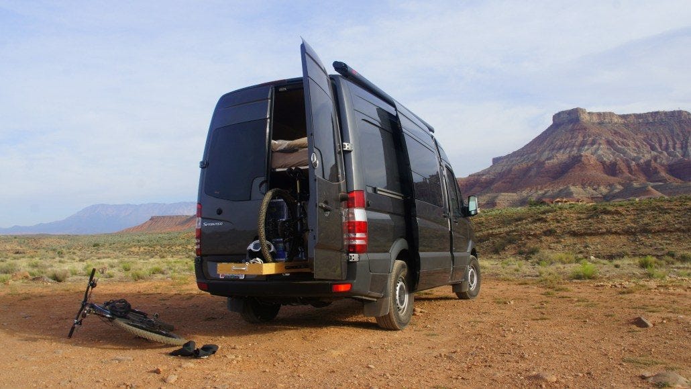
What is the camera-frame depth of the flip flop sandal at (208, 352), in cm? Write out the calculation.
Opposite edges: (194, 355), (218, 346)
Actual span across the view ≈ 26.2 cm
Span in the image = √((218 − 194)² + (355 − 346)²) = 26 px
Focal length ≈ 510 px
Depth = focal length × actual span ÷ span in the image = 510 × 26.2 ÷ 26 = 513.9 cm
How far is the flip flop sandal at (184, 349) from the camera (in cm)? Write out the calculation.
Opposite edges: (170, 353), (194, 353)
Actual span across the view ≈ 24.5 cm
Span in the image = 194 − 170 = 24 px
Depth = focal length × actual span ÷ span in the image = 510 × 24.5 ÷ 24 = 520.6 cm
